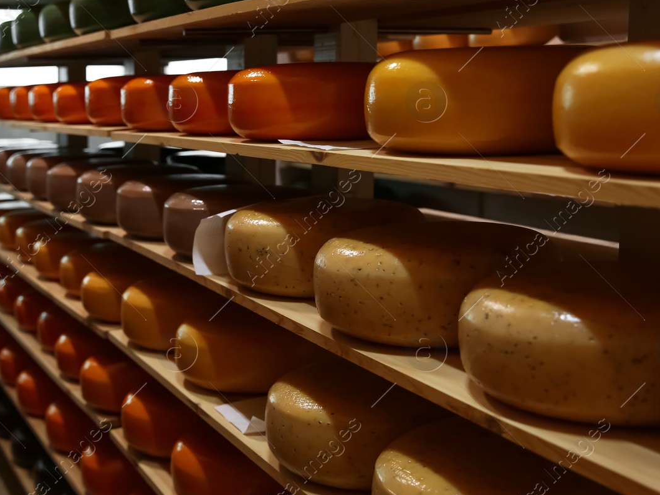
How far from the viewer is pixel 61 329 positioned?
120 inches

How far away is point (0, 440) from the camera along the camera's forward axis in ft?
12.8

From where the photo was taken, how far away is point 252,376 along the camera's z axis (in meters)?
1.87

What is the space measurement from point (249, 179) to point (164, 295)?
1.62ft

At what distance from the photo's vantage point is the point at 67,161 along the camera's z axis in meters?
3.09

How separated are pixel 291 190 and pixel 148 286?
0.52 meters

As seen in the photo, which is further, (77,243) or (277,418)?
(77,243)

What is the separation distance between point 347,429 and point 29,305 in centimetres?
239

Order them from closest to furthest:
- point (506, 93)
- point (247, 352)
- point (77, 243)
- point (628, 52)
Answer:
point (628, 52) < point (506, 93) < point (247, 352) < point (77, 243)

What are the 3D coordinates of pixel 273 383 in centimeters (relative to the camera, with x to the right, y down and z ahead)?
(-12, 29, 177)

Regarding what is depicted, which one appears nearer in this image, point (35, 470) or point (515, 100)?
point (515, 100)

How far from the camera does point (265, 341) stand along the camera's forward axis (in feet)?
6.15

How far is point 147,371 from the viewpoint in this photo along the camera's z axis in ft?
7.87

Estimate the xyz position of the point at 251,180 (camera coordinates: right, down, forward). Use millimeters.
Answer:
(-238, -203, 2477)

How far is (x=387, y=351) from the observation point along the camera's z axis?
128 cm

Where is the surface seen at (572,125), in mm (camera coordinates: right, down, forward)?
(258, -130, 883)

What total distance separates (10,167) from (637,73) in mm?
3291

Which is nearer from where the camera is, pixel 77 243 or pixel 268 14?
pixel 268 14

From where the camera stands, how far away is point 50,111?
10.2ft

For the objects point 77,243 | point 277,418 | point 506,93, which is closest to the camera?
point 506,93

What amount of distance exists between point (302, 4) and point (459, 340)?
686mm

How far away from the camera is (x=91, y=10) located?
8.21ft

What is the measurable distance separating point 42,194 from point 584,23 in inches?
85.0
